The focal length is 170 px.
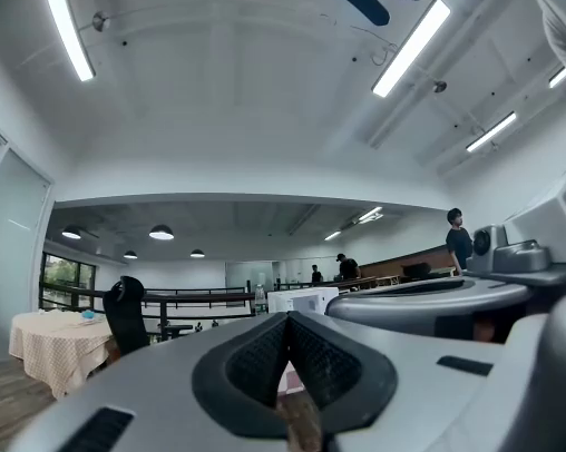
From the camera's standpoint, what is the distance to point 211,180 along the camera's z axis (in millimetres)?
2009

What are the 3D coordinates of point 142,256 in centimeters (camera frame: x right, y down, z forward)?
(-524.0, 113.4, 513.1)

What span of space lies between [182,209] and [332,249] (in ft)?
17.495

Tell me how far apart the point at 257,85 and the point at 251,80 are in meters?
0.122

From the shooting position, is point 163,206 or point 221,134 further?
point 163,206

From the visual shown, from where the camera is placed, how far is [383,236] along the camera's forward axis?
5299mm

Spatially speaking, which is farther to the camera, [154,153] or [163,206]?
[163,206]

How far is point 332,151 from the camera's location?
2.707 metres

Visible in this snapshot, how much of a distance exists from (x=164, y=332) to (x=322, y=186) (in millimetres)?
2654

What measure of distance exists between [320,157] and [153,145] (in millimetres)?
2601

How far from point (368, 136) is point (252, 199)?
2.730m

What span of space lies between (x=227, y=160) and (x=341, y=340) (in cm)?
244.8

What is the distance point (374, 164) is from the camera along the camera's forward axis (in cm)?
288.7

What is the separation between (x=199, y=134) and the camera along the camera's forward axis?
2.228 meters

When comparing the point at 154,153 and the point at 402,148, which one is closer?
the point at 154,153

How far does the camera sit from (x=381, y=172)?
2860mm

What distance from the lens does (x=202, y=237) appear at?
19.454 ft

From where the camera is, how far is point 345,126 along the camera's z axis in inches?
110.82

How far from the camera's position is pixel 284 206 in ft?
17.276

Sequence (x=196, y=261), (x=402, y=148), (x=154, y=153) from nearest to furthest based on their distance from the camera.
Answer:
(x=154, y=153), (x=402, y=148), (x=196, y=261)

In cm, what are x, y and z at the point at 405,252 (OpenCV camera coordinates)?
(388.6, 83.0, 465.2)

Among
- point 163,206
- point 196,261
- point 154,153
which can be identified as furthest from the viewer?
point 196,261

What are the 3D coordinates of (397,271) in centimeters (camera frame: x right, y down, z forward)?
(375.2, 148.0, 481.8)
